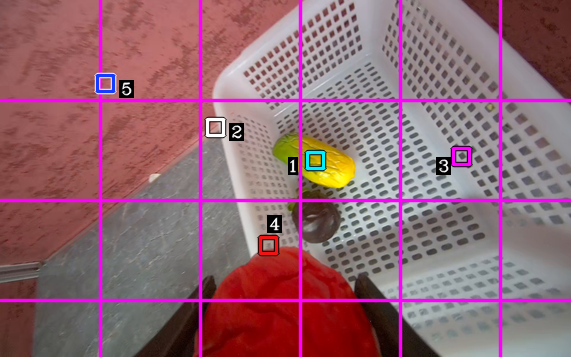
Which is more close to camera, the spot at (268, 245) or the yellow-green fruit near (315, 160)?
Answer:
spot at (268, 245)
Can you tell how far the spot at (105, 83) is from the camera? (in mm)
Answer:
282
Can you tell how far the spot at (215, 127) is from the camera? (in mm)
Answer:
420
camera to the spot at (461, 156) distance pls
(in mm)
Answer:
223
